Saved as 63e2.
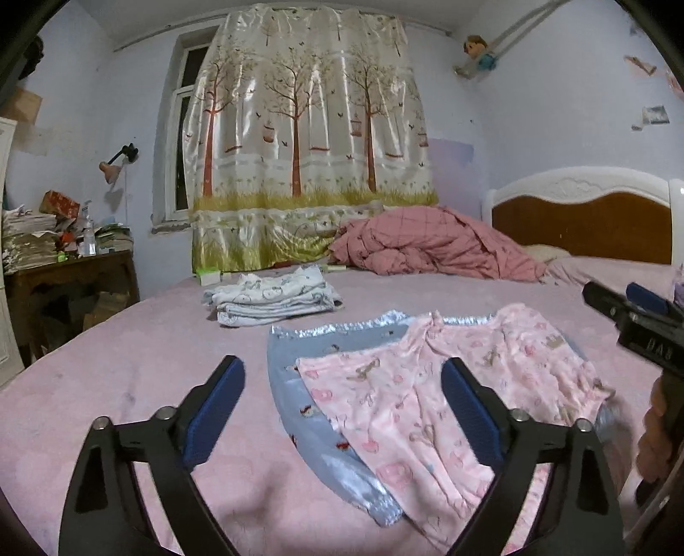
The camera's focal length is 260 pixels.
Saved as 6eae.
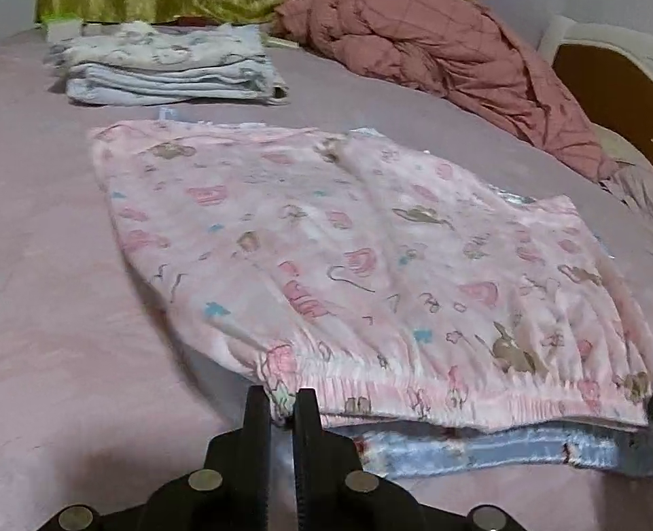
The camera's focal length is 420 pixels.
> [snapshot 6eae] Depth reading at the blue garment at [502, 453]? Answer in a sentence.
The blue garment at [502, 453] sits about 0.185 m away.
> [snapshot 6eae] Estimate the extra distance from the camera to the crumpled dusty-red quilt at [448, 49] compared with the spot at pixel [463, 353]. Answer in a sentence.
That's about 0.776 m.
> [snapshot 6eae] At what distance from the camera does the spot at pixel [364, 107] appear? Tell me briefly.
Estimated at 0.695 m.
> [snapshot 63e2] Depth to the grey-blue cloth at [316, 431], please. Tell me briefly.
Depth: 0.233 m.
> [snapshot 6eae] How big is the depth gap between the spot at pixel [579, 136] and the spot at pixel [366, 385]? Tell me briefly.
About 0.695 m.
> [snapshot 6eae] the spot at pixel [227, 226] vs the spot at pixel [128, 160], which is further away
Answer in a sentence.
It would be the spot at pixel [128, 160].
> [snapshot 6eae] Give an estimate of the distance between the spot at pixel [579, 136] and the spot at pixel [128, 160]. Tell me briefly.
roughly 0.990 m
